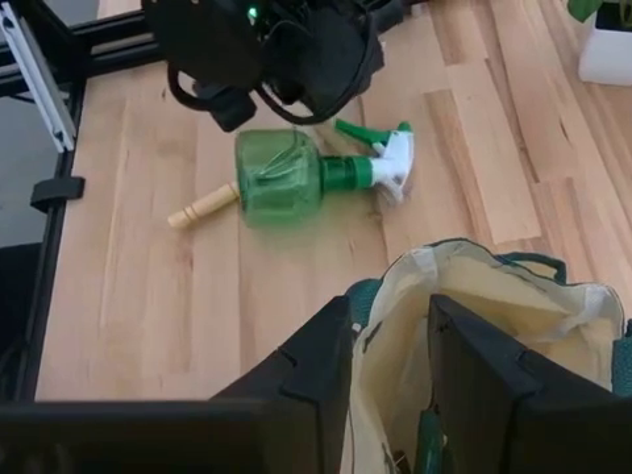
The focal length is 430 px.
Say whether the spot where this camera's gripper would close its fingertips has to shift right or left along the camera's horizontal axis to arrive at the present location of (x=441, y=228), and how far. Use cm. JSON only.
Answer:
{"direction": "right", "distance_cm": 9.3}

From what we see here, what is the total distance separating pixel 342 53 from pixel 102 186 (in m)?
0.330

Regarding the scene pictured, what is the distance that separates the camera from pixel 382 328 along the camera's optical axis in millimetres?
235

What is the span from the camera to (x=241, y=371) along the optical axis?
369 millimetres

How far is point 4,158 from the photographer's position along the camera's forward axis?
1.690 meters

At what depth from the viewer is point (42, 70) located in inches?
19.54

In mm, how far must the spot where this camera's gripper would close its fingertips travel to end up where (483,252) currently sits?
126

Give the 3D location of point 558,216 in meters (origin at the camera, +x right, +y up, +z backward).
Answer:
(0.212, 0.018, -0.354)

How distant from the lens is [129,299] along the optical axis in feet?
1.388

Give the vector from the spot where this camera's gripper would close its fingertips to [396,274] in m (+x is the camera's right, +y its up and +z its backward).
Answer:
(0.023, -0.001, -0.114)

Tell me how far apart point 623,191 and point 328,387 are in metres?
0.397

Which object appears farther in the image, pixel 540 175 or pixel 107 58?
pixel 107 58

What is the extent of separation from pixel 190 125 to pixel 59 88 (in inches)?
7.54

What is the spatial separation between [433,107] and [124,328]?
1.212ft

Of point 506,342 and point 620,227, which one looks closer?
point 506,342

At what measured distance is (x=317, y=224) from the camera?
1.333 feet

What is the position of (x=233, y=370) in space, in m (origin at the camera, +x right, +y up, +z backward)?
(-0.069, -0.114, -0.371)

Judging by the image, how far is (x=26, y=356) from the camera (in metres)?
0.425

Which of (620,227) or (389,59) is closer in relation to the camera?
(620,227)

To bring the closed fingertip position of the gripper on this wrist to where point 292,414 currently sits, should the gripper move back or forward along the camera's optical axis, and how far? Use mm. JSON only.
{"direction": "back", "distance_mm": 65}

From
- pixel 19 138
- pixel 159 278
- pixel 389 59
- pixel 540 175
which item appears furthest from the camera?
pixel 19 138

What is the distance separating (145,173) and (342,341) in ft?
1.485

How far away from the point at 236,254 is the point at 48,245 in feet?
0.699

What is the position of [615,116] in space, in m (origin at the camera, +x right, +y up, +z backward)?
(0.282, 0.114, -0.377)

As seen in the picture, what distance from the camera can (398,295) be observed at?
23.3 cm

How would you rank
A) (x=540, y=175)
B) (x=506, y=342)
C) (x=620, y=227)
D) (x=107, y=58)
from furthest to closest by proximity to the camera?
(x=107, y=58), (x=540, y=175), (x=620, y=227), (x=506, y=342)

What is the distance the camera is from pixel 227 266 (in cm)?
41.2
